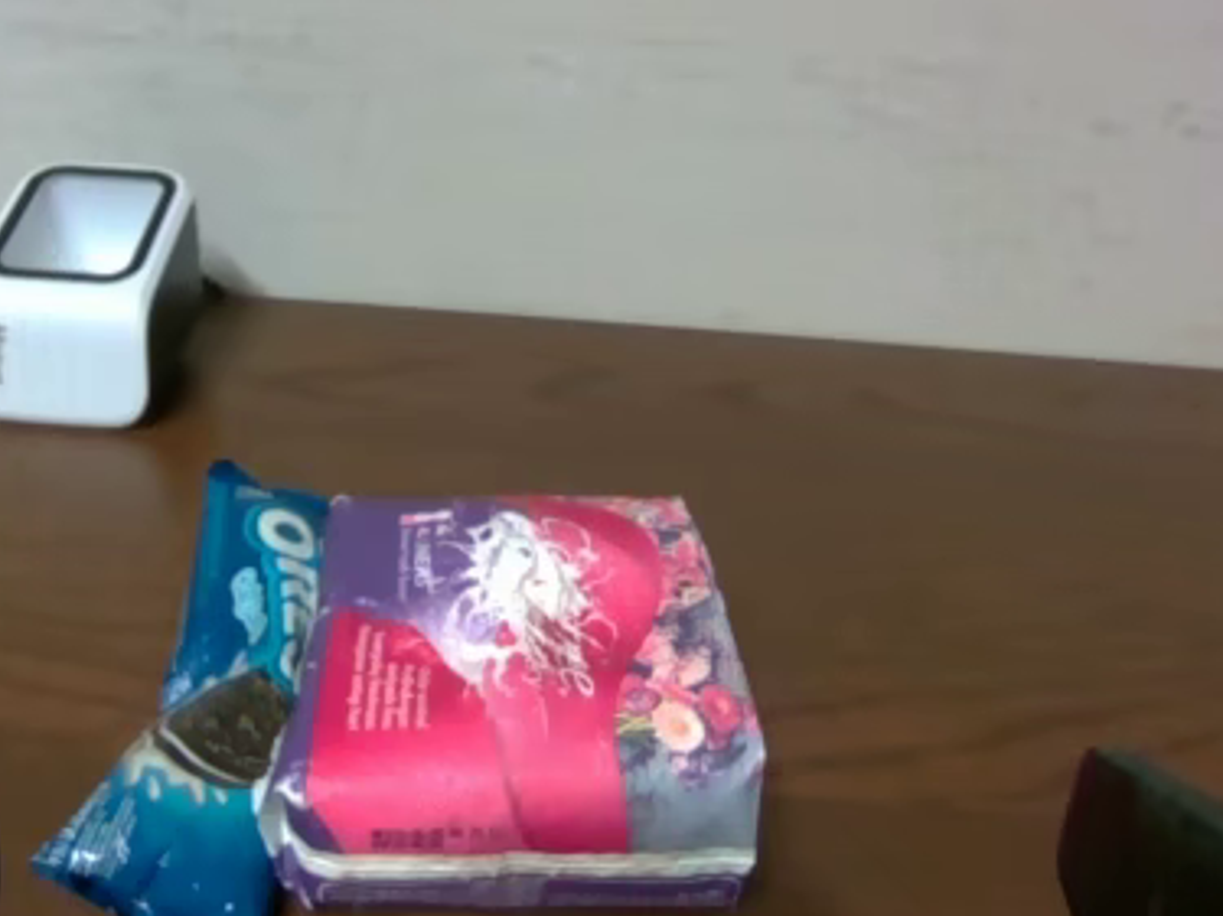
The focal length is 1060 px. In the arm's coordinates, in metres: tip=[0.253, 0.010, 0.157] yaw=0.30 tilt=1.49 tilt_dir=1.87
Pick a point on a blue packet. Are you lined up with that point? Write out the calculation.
Blue packet: at (154, 852)
Spot straight below the gripper: below the image
Error right in the image ≈ -0.080 m
Error up in the image ≈ 0.106 m
Image right, in the arm's axes = (cos(yaw), sin(yaw)) = (cos(0.30), sin(0.30)) = (0.955, 0.296)
Image up, in the arm's axes = (-sin(yaw), cos(yaw)) = (-0.296, 0.955)
Move = error right * image right + error up * image up = -0.080 * (0.955, 0.296) + 0.106 * (-0.296, 0.955) = (-0.108, 0.078) m
Goal = tip + move = (0.253, 0.010) + (-0.108, 0.078) = (0.145, 0.088) m
Length of the move = sqrt((-0.108)^2 + 0.078^2) = 0.133 m
Lined up (within 0.02 m)? 0.133 >= 0.02, so no
